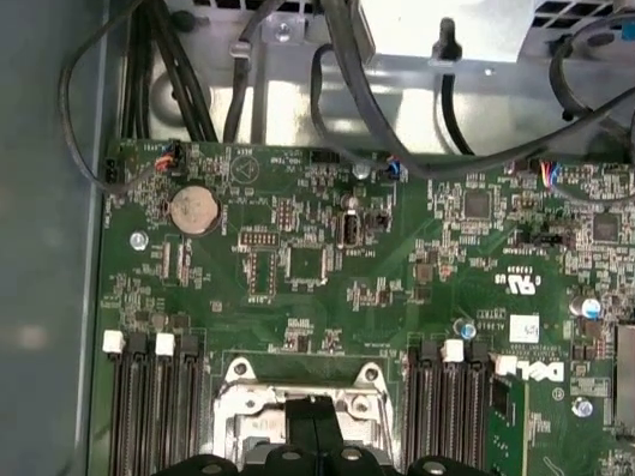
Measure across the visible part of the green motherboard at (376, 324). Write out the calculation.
Actual size ≈ 22.7 cm
Edges: (96, 320), (618, 328)
Size in the image = √((618 − 96)² + (328 − 320)²) = 522 px
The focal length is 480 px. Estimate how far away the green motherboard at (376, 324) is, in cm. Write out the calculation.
Depth = focal length × actual size / size in the image = 480 × 22.7 / 522 = 20.9 cm
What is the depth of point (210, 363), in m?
0.203
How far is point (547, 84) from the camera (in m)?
0.226
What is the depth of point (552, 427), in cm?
20.4
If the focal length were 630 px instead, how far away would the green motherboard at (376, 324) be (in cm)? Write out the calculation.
Depth = focal length × actual size / size in the image = 630 × 22.7 / 522 = 27.4 cm
